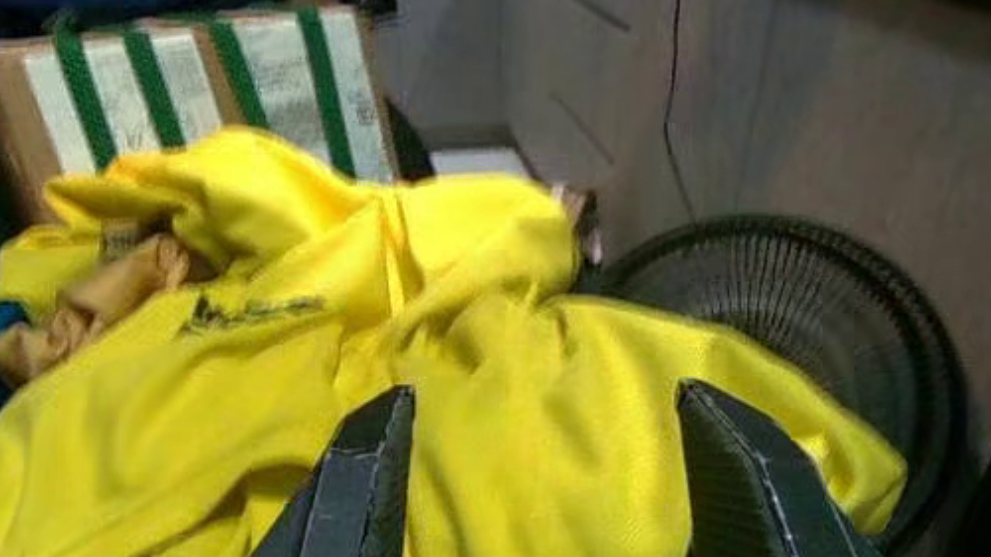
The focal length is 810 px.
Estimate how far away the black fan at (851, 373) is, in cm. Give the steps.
Actual span ≈ 27.4 cm
Edge pixels: (689, 227), (953, 465)
Span in pixels = √((953 − 689)² + (465 − 227)²) = 355 px
Depth = focal length × actual span / span in pixels = 810 × 27.4 / 355 = 62.5 cm
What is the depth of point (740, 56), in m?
0.958
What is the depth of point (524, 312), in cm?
31.7
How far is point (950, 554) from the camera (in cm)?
60.3
